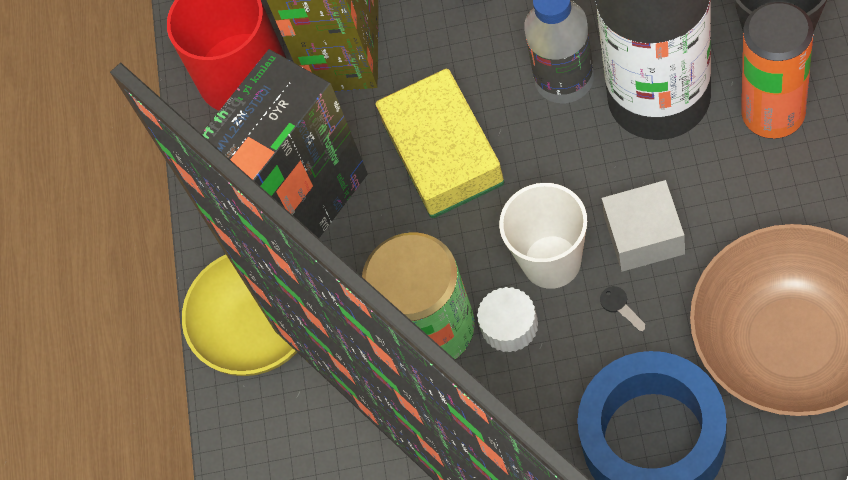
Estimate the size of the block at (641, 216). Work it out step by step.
Physical size ≈ 6.1 cm
Endpoints: (634, 189), (654, 262)
Size in pixels = √((654 − 634)² + (262 − 189)²) = 76 px
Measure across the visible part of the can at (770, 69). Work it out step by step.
Physical size ≈ 5.2 cm
Endpoints: (742, 69), (809, 71)
Size in pixels = √((809 − 742)² + (71 − 69)²) = 67 px
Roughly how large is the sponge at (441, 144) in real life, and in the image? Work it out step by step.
Physical size ≈ 11.3 cm
Endpoints: (412, 84), (469, 200)
Size in pixels = √((469 − 412)² + (200 − 84)²) = 129 px
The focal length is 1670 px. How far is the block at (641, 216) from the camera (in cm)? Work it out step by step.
Distance from the camera = focal length × physical size ÷ size in pixels = 1670 × 6.1 ÷ 76 = 134.0 cm
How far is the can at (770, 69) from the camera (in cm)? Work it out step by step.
Distance from the camera = focal length × physical size ÷ size in pixels = 1670 × 5.2 ÷ 67 = 129.6 cm
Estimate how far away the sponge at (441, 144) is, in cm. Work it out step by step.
Distance from the camera = focal length × physical size ÷ size in pixels = 1670 × 11.3 ÷ 129 = 146.3 cm
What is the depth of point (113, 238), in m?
2.488
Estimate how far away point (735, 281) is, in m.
1.327
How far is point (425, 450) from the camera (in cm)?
107.7
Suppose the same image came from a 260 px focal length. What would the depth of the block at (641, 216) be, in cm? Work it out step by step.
Distance from the camera = focal length × physical size ÷ size in pixels = 260 × 6.1 ÷ 76 = 20.9 cm
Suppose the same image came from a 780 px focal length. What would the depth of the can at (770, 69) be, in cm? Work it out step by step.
Distance from the camera = focal length × physical size ÷ size in pixels = 780 × 5.2 ÷ 67 = 60.5 cm
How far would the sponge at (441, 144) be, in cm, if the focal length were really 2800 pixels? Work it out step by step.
Distance from the camera = focal length × physical size ÷ size in pixels = 2800 × 11.3 ÷ 129 = 245.3 cm
